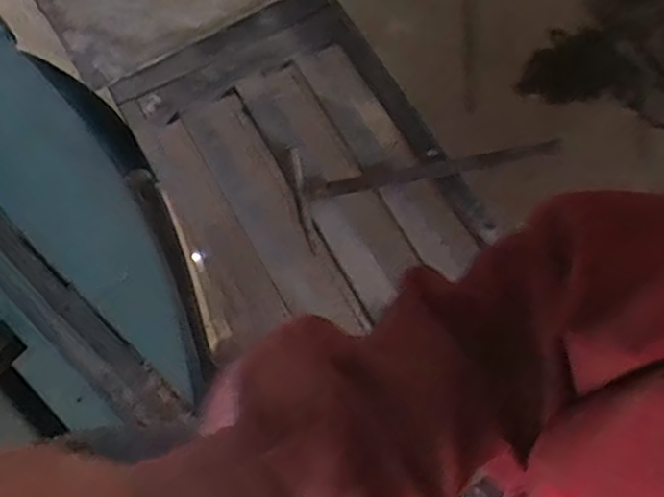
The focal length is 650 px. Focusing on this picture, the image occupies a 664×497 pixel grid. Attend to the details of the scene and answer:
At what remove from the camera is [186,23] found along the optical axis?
3.248 ft

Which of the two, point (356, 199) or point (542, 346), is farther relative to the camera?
point (356, 199)

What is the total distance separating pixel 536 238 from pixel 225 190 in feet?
2.141

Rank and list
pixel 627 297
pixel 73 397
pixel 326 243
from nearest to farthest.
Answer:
pixel 627 297, pixel 73 397, pixel 326 243

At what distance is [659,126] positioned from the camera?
5.819 feet

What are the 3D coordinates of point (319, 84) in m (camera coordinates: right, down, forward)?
(-0.019, -0.245, 0.968)

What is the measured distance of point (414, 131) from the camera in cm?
91.2

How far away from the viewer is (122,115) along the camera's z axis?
3.094 feet

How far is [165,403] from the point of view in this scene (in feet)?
1.542

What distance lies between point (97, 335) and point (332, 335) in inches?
10.61

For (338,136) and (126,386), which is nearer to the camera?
(126,386)

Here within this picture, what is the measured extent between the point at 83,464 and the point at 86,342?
0.258 m

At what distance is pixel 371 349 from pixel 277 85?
0.739m

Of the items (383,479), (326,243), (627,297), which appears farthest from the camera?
(326,243)

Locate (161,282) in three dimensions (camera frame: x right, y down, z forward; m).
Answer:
(-0.142, 0.028, 0.545)

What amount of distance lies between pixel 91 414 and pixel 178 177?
51.7 cm

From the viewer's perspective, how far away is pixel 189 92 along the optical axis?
0.947 meters

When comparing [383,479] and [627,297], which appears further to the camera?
[627,297]

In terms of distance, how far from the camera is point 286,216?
875mm

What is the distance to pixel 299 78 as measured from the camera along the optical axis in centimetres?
97.0

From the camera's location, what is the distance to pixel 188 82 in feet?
3.099

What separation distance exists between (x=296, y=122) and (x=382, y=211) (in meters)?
0.192

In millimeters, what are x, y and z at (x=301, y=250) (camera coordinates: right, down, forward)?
(-41, 3, 863)
